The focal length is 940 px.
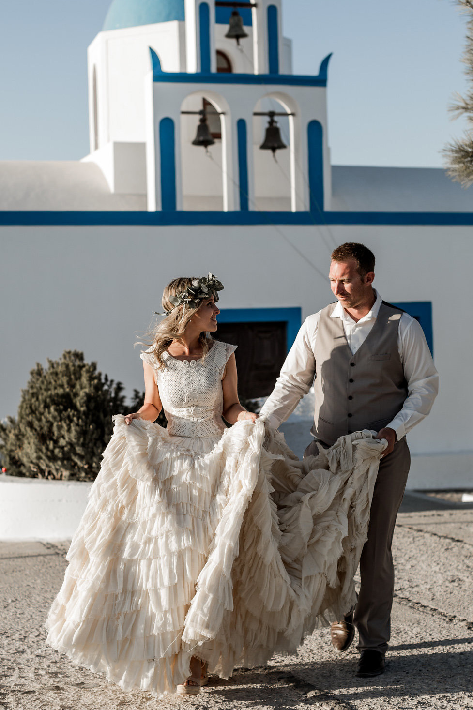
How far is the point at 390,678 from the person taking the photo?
13.2 ft

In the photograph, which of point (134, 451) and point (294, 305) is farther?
point (294, 305)

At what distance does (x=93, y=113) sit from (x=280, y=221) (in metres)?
4.97

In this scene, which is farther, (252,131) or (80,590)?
(252,131)

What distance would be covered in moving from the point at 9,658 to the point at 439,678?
1.99 meters

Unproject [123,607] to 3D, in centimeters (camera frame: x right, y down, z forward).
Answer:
(-45, 100, 372)

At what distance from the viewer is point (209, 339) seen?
430 cm

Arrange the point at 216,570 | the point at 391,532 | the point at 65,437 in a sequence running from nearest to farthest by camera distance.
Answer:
the point at 216,570 < the point at 391,532 < the point at 65,437

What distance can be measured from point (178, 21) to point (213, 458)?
1071cm

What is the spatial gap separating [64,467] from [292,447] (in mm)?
2505

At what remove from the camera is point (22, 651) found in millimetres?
4553

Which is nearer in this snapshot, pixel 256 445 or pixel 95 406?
pixel 256 445

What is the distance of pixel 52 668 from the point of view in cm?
428

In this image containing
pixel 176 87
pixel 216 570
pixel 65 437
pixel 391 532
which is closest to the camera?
pixel 216 570

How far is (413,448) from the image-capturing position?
1063cm

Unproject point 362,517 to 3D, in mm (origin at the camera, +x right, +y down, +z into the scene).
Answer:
(545, 700, 4064)

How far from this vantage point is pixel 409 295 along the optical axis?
11009 mm

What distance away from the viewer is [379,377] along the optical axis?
4250 millimetres

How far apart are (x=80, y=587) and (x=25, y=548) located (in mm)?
3493

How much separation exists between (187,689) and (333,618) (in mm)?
759

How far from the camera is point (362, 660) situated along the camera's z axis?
408cm

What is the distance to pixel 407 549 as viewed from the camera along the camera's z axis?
6.57 metres

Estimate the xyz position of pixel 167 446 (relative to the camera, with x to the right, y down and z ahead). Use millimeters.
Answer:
(-294, 393, 4007)
